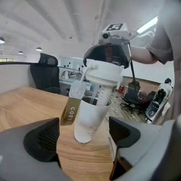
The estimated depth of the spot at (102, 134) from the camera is 22 cm.
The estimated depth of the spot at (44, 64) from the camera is 62 cm.
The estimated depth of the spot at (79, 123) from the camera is 13 cm.
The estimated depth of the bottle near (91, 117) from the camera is 11 cm.
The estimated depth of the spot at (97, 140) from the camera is 19 cm.
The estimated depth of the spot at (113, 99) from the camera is 289 cm.
